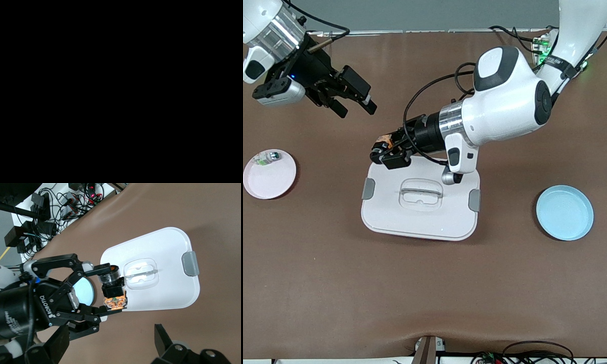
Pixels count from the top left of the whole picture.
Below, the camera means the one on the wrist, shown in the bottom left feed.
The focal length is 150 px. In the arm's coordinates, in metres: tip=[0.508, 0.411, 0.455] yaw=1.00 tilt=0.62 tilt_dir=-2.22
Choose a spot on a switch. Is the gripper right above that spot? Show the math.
Switch: pixel (112, 284)
Spot straight below the gripper: (178, 288)
Offset right in the image ~ -0.035 m
Offset up in the image ~ 0.039 m
Image right, in the arm's axes = (cos(yaw), sin(yaw)) = (cos(1.00), sin(1.00)) = (0.540, 0.841)
Image up, in the arm's axes = (-sin(yaw), cos(yaw)) = (-0.841, 0.540)
Move = offset right * image right + offset up * image up = -0.035 * (0.540, 0.841) + 0.039 * (-0.841, 0.540) = (-0.052, -0.008) m
Goal = tip + move = (0.508, 0.411) + (-0.052, -0.008) = (0.456, 0.403) m
Distance to move = sqrt((-0.052)**2 + (-0.008)**2) = 0.053 m
Lined up (within 0.02 m)? 0.053 >= 0.02, so no
